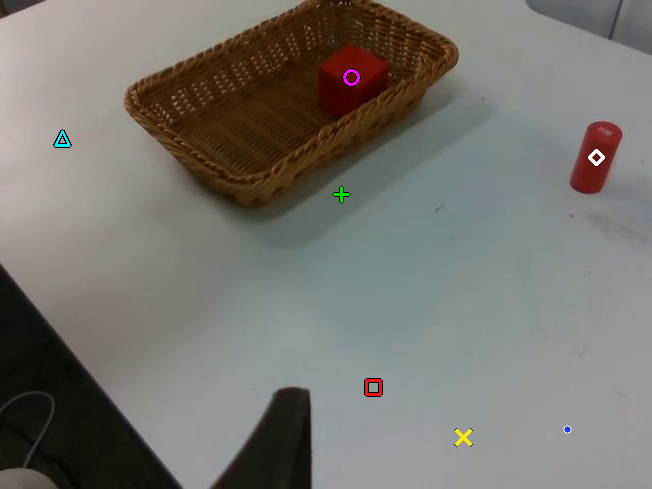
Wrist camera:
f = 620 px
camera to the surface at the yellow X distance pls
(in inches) 16.3 inches.
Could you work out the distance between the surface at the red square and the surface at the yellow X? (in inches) 2.7 inches.
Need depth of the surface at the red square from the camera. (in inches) 17.4 inches.
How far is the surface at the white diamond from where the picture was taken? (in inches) 20.9 inches.
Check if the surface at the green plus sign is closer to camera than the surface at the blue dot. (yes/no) No.
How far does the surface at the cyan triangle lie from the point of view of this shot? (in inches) 25.6 inches.
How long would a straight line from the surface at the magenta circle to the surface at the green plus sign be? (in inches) 4.3 inches.
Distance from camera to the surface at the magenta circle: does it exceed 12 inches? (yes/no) Yes.
